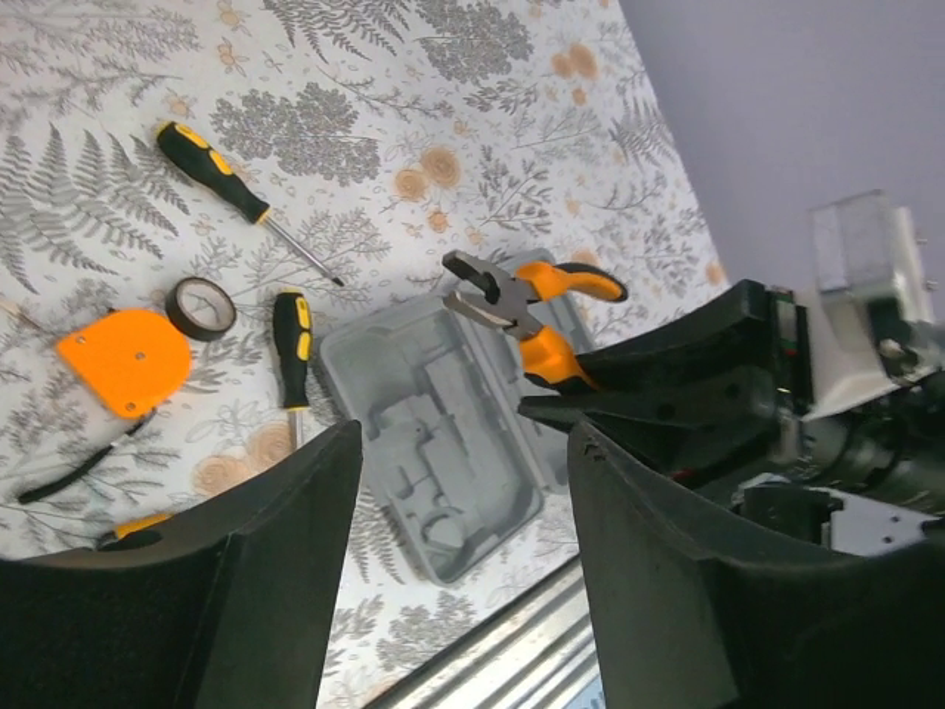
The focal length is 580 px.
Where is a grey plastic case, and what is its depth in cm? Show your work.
Location: (431, 383)
Edge pixels: (377, 313), (515, 530)
Span in the image = sqrt((515 - 377)^2 + (530 - 313)^2) = 257 px
Physical span ≈ 20.3 cm
Distance from the camera = focal length * physical span / span in the image = 580 * 20.3 / 257 = 45.8 cm
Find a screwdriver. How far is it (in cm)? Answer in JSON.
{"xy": [185, 148], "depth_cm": 37.5}
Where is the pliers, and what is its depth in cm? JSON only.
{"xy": [499, 309], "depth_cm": 25.5}
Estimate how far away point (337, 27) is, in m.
0.488
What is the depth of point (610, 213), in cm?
63.6
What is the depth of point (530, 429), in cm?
48.7
